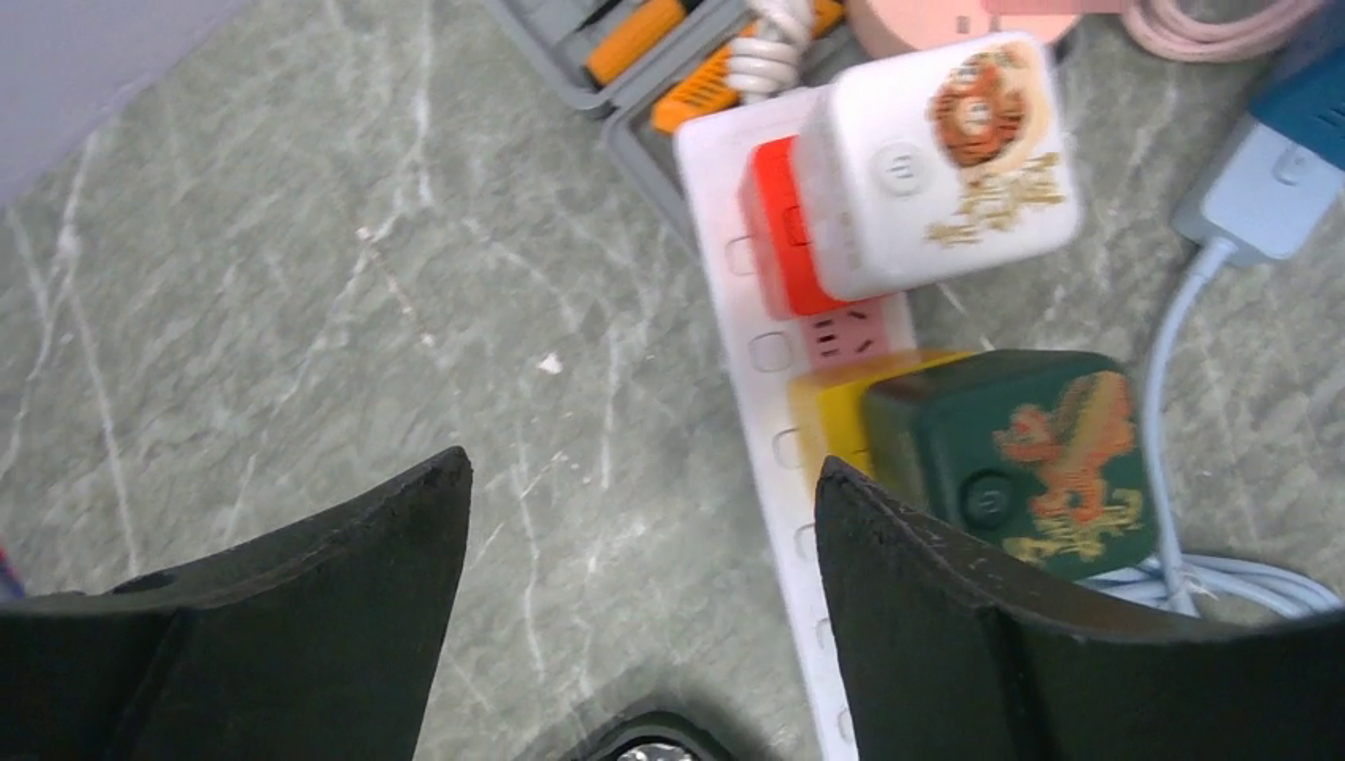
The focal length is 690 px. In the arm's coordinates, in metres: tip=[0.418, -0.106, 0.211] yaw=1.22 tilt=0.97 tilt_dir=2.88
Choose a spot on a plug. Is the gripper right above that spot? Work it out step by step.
Plug: pixel (1263, 194)
Where the gripper would land: (708, 449)
Gap right in the image: about 0.241 m
Gap up in the image: about 0.113 m
Image right, in the arm's axes = (cos(yaw), sin(yaw)) = (cos(1.22), sin(1.22)) = (0.344, 0.939)
Image up, in the arm's axes = (-sin(yaw), cos(yaw)) = (-0.939, 0.344)
Move = gap right * image right + gap up * image up = 0.241 * (0.344, 0.939) + 0.113 * (-0.939, 0.344) = (-0.023, 0.265) m
Target = tip + move = (0.418, -0.106) + (-0.023, 0.265) = (0.395, 0.159) m
Length of the move = sqrt((-0.023)^2 + 0.265^2) = 0.266 m
Lined up (within 0.02 m)? 0.266 >= 0.02, so no
